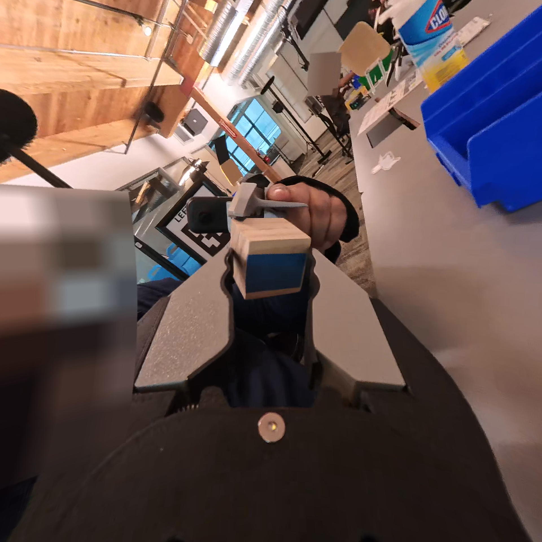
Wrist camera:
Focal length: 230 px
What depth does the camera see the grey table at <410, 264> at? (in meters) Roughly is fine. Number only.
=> 0.29
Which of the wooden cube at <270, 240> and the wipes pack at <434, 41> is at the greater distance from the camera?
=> wipes pack
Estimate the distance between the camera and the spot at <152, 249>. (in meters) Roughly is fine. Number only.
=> 1.25
